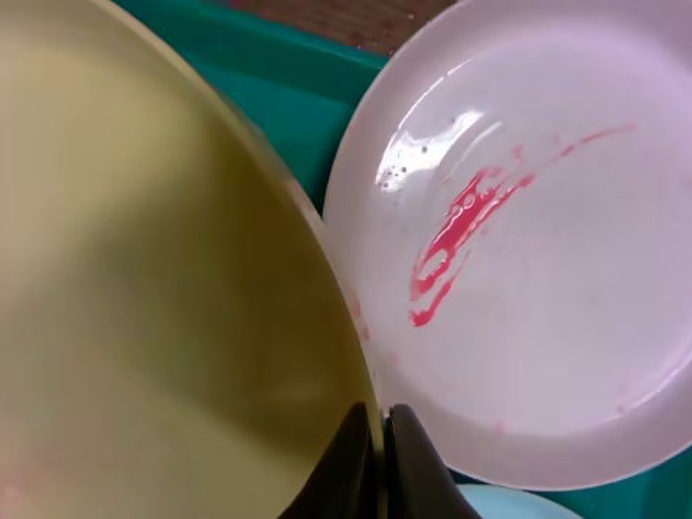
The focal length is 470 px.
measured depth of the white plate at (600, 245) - 18 centimeters
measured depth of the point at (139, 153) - 10 centimeters
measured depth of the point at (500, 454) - 17 centimeters
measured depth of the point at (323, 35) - 17 centimeters
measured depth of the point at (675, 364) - 18 centimeters
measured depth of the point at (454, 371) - 18 centimeters
